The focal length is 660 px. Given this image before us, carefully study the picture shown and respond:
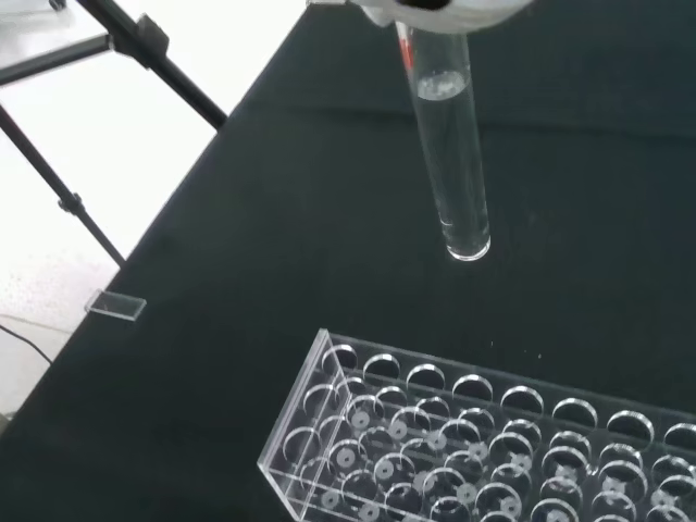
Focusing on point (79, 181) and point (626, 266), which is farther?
point (79, 181)

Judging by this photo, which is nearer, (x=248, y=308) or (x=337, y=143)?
(x=248, y=308)

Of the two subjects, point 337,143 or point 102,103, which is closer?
point 337,143

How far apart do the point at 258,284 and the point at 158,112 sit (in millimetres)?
1310

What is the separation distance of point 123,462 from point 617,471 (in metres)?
0.289

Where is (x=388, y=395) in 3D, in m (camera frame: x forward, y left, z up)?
(0.407, -0.023, -0.082)

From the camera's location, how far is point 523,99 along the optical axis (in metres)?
0.580

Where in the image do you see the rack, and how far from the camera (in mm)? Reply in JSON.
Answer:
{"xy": [479, 434], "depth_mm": 381}

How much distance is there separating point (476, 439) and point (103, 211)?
127.2cm

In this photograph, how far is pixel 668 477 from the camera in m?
0.348

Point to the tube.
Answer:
[451, 163]

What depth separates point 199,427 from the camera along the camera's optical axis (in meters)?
0.422

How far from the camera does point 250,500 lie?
15.15 inches

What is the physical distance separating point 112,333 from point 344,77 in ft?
1.082

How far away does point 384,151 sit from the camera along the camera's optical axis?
568 mm

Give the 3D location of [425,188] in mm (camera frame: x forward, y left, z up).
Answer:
(530, -60, 59)

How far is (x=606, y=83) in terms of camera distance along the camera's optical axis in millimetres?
575

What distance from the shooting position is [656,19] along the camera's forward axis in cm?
62.3

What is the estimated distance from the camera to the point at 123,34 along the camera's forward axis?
0.542 m
